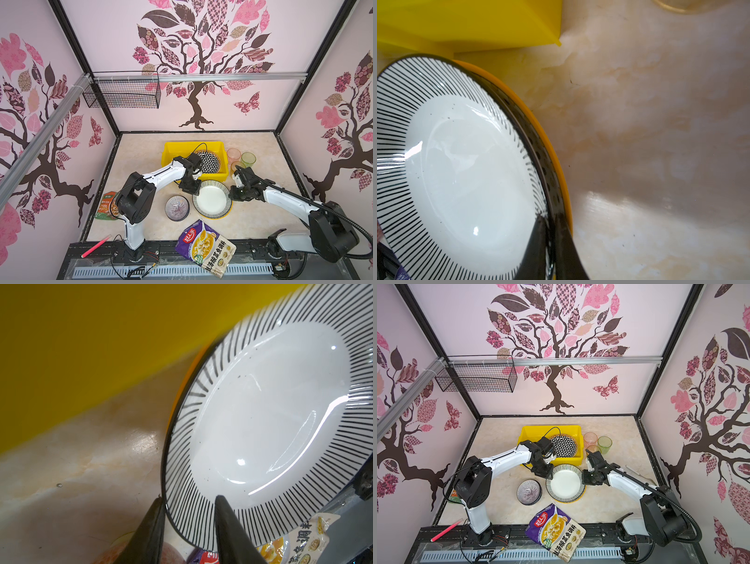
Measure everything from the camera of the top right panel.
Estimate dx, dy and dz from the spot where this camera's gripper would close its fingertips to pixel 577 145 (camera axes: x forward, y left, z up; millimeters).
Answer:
(25, -19, 43)

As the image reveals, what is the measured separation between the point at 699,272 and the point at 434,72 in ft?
0.71

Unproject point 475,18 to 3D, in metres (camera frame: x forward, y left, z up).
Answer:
(0.074, 0.045, 0.058)

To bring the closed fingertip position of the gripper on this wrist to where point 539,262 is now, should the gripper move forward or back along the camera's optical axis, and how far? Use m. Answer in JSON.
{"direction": "back", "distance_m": 0.034}

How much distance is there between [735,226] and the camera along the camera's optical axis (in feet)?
0.34

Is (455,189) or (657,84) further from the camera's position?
(455,189)

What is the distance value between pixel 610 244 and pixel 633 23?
0.15 metres

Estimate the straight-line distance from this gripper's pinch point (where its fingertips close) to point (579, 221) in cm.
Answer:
4.7

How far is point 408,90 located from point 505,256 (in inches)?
5.97

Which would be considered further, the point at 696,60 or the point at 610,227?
the point at 610,227

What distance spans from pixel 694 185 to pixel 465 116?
0.536ft

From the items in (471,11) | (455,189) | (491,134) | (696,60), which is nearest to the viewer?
(471,11)

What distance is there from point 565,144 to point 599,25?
7.9 cm

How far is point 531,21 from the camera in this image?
7.7cm

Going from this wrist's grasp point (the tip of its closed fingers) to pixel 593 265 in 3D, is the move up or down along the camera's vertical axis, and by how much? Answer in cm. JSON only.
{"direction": "down", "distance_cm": 5.1}

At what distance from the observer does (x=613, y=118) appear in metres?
0.11

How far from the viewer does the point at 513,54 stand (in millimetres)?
120

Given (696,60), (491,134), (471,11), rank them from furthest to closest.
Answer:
(491,134) → (696,60) → (471,11)

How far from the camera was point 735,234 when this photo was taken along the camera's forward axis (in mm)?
104

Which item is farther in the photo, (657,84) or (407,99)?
(407,99)

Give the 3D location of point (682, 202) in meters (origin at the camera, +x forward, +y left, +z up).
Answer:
(0.108, -0.075, -0.036)

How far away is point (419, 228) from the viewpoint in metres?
0.15

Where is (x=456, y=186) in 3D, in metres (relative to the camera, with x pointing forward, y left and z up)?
(0.142, 0.102, -0.041)

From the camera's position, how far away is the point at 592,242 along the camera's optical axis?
0.13m

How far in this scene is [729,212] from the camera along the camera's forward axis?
0.336 ft

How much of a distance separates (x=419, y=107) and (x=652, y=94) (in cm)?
18.0

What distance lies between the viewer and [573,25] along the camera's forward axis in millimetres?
104
